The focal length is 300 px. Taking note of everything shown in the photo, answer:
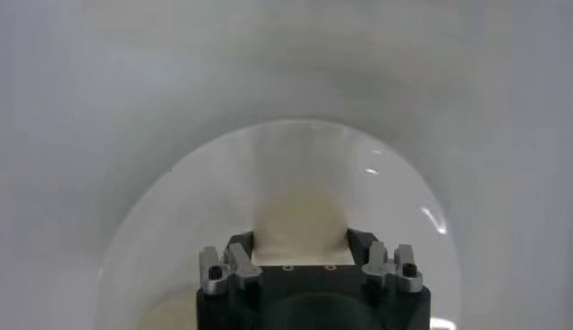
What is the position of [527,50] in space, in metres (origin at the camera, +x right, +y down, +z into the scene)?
(0.266, -0.133, 0.325)

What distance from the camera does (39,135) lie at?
21.7 centimetres

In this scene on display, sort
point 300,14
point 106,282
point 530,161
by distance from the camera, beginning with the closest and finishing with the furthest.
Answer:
1. point 106,282
2. point 300,14
3. point 530,161

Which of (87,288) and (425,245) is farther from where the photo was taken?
(425,245)

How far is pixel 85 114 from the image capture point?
22.4cm

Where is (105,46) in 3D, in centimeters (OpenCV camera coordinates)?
(-14.2, -9.6, 22.6)

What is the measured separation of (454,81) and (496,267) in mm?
211

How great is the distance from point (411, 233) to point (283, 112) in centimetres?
16.4

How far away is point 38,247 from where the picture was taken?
0.22m

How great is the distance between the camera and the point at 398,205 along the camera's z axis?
27.1 cm

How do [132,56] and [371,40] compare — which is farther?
[371,40]

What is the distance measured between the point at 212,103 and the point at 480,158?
28.1 cm

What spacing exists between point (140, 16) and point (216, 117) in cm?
9.7

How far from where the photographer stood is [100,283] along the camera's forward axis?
210 mm

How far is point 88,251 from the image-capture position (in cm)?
22.7

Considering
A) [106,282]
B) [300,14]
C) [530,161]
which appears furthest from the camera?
[530,161]

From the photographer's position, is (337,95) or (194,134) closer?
(194,134)

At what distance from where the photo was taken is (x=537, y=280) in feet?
1.12

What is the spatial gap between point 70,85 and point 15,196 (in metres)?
0.09

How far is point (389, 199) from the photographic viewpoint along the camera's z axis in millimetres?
269

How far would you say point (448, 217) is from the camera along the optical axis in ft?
1.01

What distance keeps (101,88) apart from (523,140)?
0.42 m

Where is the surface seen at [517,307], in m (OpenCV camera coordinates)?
(0.263, 0.157, 0.337)
